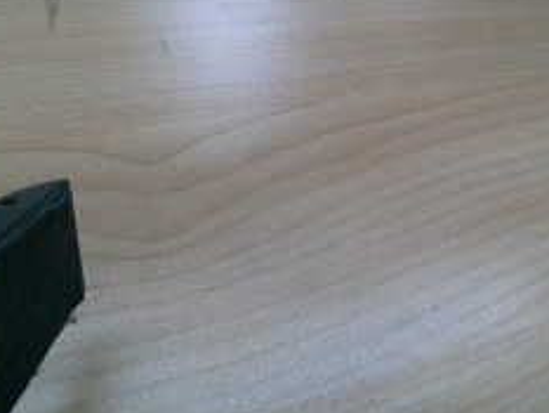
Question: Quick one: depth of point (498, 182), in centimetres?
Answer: 16 centimetres

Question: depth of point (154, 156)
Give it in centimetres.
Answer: 14 centimetres

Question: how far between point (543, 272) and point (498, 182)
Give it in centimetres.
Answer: 3 centimetres

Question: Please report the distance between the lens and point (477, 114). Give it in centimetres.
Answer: 17 centimetres

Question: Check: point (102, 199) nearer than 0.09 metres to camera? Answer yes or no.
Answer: no

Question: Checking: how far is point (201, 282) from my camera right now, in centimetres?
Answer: 12 centimetres

